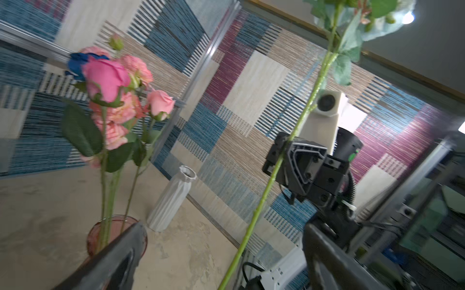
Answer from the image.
If this photo were flipped left to right, which half would the stem at pixel (331, 55) appear in, left or right?
(A) left
(B) right
(A)
Which of the vase at pixel (118, 218) or the stem at pixel (331, 55) could a straight wire from the camera reach using the shorter length?
(A) the stem
(B) the vase
(A)
To stop the vase at pixel (118, 218) from being pushed sideways into the stem at pixel (331, 55), which side of the vase at pixel (118, 218) should a stopper go on, left or right, as the camera sees it?
(A) left
(B) right
(B)
Could the gripper sweep through the whole right half of the photo and hit the vase at pixel (118, 218)?
(A) no
(B) yes
(A)
If the vase at pixel (118, 218) were put where the stem at pixel (331, 55) is and the stem at pixel (331, 55) where the vase at pixel (118, 218) is, would the stem at pixel (331, 55) be moving toward the camera?
(A) no
(B) yes
(A)
